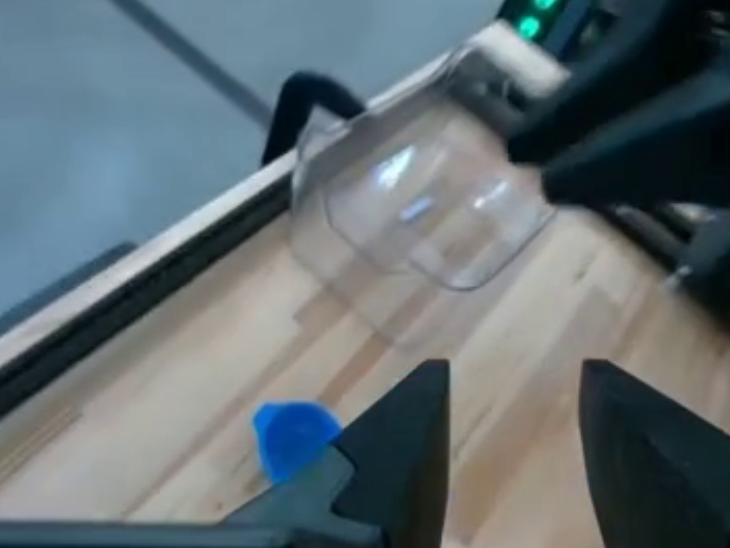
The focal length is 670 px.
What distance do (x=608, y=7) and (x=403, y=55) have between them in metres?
1.964

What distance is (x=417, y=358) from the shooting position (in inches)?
20.87

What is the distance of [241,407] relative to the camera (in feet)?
1.550

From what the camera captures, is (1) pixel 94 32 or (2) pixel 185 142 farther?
(1) pixel 94 32

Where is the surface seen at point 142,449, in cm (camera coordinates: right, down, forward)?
(-13.7, 10.9, 44.1)

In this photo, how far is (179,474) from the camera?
438mm

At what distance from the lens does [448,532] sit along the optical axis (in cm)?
45.9

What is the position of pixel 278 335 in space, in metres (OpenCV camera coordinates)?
(-0.061, 0.045, 0.510)

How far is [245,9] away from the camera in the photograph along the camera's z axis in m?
2.031

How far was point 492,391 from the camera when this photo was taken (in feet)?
1.746

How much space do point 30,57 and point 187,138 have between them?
407mm

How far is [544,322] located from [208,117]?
1368mm

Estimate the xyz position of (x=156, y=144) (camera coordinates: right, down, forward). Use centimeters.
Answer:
(-48.3, -30.6, 167.0)

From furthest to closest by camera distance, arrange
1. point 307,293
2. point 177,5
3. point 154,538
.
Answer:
point 177,5
point 307,293
point 154,538

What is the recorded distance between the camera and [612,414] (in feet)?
0.276

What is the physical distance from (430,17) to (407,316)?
1.980m

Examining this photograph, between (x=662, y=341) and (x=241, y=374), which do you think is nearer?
(x=241, y=374)

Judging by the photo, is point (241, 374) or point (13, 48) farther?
point (13, 48)

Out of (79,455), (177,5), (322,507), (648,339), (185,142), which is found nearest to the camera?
(322,507)

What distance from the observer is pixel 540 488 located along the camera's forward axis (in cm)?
49.5

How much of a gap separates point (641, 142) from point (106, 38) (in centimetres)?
188.3

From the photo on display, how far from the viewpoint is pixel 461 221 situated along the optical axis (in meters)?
0.625

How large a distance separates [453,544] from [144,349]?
0.248 metres
